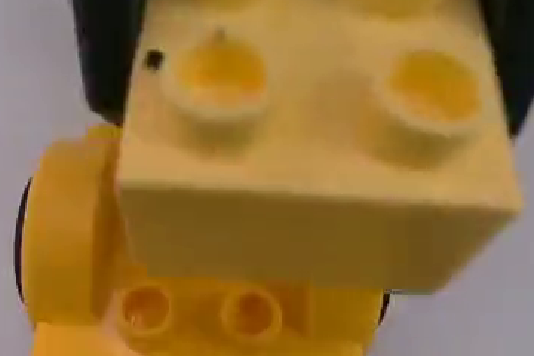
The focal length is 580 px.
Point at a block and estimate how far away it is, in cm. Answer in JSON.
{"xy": [319, 220], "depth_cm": 5.2}
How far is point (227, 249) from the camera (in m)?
0.059
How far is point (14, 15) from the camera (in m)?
0.166
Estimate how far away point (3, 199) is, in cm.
13.3
